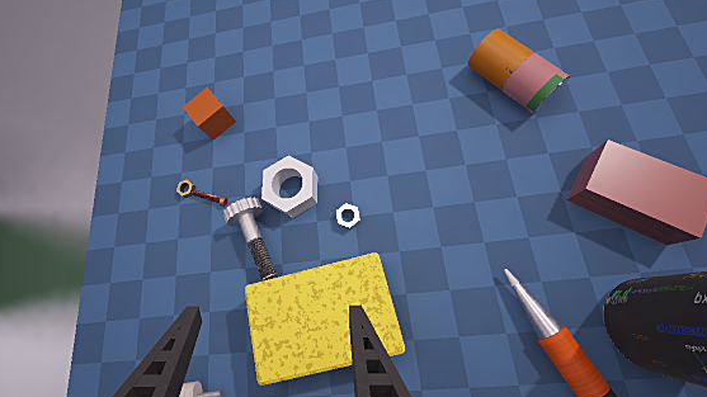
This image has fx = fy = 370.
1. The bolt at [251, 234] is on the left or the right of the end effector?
left
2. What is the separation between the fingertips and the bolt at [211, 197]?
194 mm
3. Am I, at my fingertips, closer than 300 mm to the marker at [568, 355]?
yes
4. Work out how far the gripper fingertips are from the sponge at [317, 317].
114 mm
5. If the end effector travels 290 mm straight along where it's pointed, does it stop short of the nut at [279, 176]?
no
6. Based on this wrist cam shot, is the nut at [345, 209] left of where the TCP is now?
no
